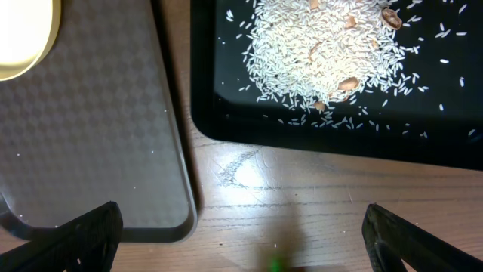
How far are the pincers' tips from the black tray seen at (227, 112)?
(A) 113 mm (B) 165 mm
B

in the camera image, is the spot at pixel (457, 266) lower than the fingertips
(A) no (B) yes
B

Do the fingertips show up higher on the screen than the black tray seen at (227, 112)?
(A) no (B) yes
A

